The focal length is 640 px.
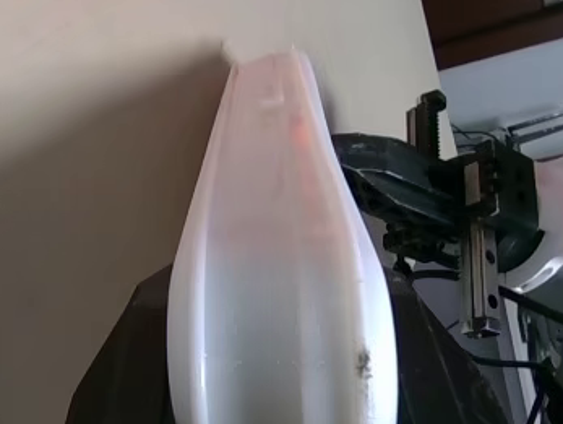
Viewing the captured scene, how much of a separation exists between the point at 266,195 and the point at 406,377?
3.2 cm

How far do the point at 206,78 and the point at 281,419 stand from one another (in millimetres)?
169

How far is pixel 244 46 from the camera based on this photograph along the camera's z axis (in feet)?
0.85

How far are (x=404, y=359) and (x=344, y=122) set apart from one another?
0.29 m

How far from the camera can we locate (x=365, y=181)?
0.957ft

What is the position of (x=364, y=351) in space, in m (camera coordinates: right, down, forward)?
(0.010, 0.017, 0.077)

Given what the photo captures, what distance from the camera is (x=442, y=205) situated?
31.6 centimetres

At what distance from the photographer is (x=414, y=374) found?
8.3 centimetres

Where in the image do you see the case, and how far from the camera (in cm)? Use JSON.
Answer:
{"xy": [284, 273], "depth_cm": 8.3}

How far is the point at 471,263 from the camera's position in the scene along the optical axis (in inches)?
12.36

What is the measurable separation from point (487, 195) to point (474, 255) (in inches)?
1.14

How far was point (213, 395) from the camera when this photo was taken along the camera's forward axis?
78 mm

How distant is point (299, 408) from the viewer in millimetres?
76

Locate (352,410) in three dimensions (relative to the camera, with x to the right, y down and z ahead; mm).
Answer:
(8, 23, 75)

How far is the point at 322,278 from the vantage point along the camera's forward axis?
0.08 m
